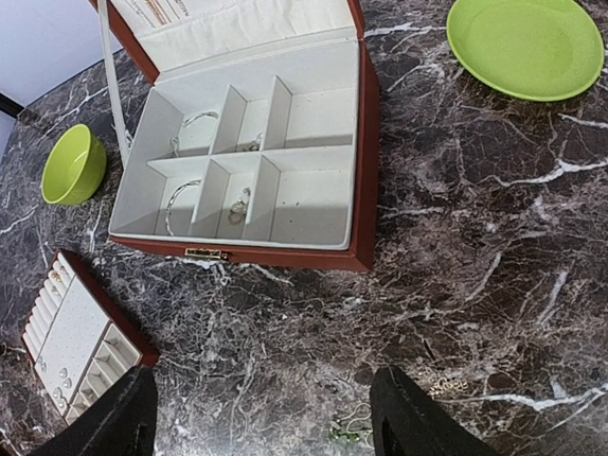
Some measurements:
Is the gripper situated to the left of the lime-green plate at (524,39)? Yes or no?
yes
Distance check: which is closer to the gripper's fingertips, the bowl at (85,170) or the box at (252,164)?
box
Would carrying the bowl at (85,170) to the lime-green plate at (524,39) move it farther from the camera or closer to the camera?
closer
